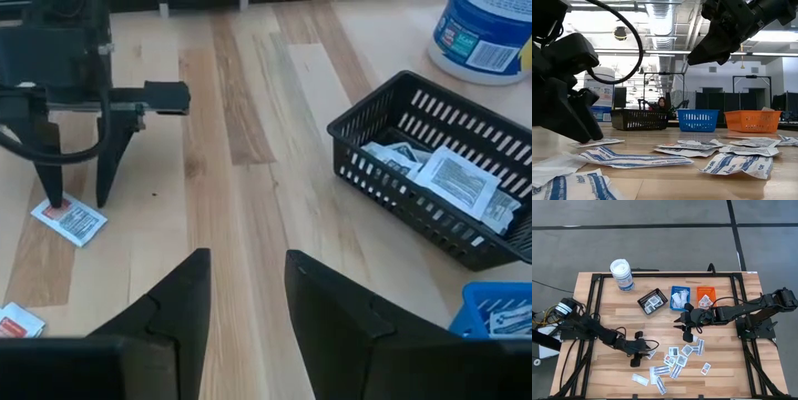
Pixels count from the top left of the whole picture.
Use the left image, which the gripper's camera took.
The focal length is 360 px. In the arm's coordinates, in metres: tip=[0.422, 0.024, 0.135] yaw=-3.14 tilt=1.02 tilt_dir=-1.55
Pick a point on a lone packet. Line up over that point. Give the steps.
Lone packet: at (71, 220)
Going straight down, the gripper lands at: (237, 370)
Gap right in the picture ≈ -0.130 m
Gap up in the picture ≈ 0.110 m
Picture right, in the arm's axes = (cos(yaw), sin(yaw)) = (cos(-3.14), sin(-3.14)) = (-1.000, -0.002)
Picture up, in the arm's axes = (-sin(yaw), cos(yaw)) = (0.002, -1.000)
Move = gap right × picture right + gap up × picture up = -0.130 × (-1.000, -0.002) + 0.110 × (0.002, -1.000) = (0.130, -0.110) m
Goal = tip + move = (0.422, 0.024) + (0.130, -0.110) = (0.552, -0.086) m
Distance to move = √(0.130² + (-0.110)²) = 0.170 m
Lined up already (within 0.02 m)? 0.170 ≥ 0.02, so no
